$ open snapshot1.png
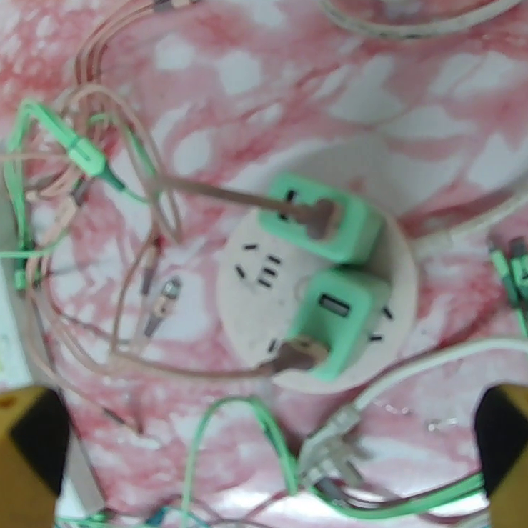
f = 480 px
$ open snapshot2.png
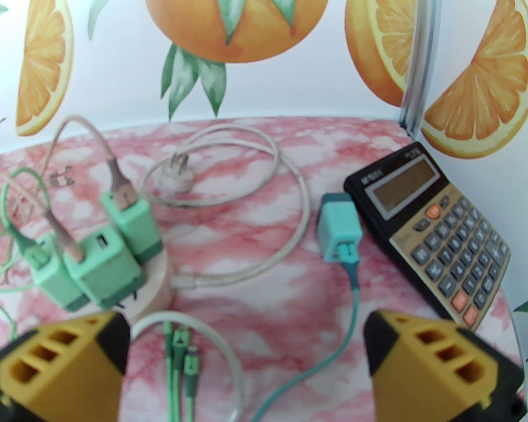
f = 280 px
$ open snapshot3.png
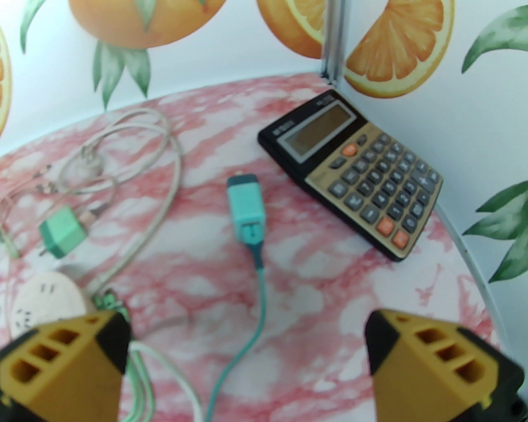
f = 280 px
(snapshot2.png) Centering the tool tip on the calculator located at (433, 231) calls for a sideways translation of 164 millimeters right.
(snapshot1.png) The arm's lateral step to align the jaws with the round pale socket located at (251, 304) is 12 millimeters left.
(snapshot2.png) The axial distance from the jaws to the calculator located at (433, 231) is 109 millimeters.
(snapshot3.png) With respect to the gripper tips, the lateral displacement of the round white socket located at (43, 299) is 178 millimeters left.
